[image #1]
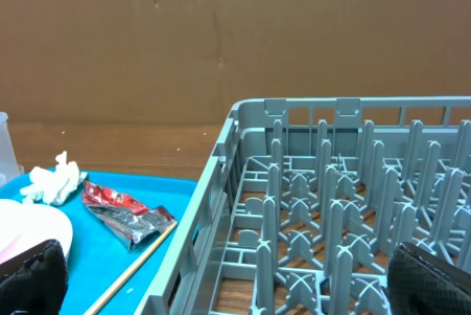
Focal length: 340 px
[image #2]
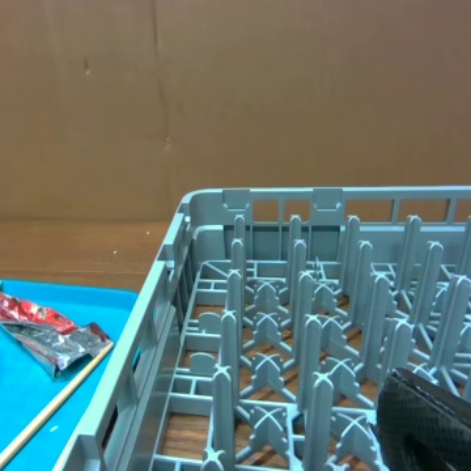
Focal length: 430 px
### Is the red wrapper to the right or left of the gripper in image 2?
Left.

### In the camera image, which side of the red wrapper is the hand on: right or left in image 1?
Right.

